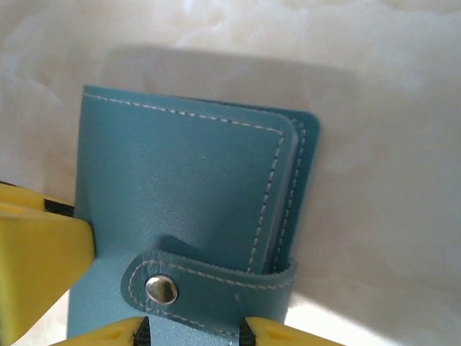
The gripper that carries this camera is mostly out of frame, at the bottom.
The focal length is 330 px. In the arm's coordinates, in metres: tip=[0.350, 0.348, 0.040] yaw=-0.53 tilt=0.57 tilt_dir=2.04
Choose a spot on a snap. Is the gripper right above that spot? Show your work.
Snap: at (162, 289)
Going straight down, the gripper lands at: (207, 321)
Gap right in the picture ≈ -0.014 m
Gap up in the picture ≈ 0.008 m
Picture right, in the arm's axes = (cos(yaw), sin(yaw)) = (cos(-0.53), sin(-0.53)) = (0.863, -0.506)
Picture up, in the arm's axes = (-sin(yaw), cos(yaw)) = (0.506, 0.863)
Move = gap right × picture right + gap up × picture up = -0.014 × (0.863, -0.506) + 0.008 × (0.506, 0.863) = (-0.008, 0.014) m
Goal = tip + move = (0.350, 0.348) + (-0.008, 0.014) = (0.342, 0.362) m
Length of the move = √((-0.008)² + 0.014²) = 0.016 m
Lined up (within 0.02 m)? 0.016 < 0.02, so yes
